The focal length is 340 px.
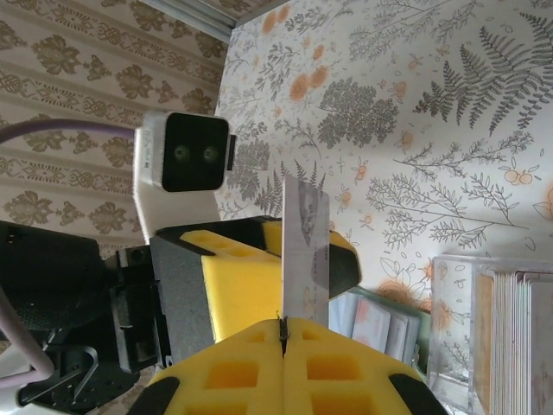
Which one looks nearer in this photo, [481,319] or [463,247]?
[481,319]

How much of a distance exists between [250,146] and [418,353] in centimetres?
40.9

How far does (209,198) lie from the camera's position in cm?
19.6

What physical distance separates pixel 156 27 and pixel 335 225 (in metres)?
0.575

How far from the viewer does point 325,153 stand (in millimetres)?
438

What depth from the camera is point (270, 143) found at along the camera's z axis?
53.9 cm

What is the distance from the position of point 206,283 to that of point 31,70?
66.6 cm

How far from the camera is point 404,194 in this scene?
1.111 feet

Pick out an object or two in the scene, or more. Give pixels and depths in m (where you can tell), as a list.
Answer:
- clear tray [458,312]
- card holder [380,322]: 0.308 m
- silvery credit card [304,246]: 0.104 m

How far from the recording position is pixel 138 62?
2.219ft

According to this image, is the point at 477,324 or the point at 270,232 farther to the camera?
the point at 477,324

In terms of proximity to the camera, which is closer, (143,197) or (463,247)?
(143,197)

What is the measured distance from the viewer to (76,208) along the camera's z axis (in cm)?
65.6

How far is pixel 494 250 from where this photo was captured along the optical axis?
0.880 ft

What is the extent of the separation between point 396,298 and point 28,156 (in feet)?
2.131

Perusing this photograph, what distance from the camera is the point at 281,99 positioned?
0.531 metres

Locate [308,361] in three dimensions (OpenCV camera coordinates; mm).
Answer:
(6, 31, 68)

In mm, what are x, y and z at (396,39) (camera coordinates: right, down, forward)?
(130, -186, 372)
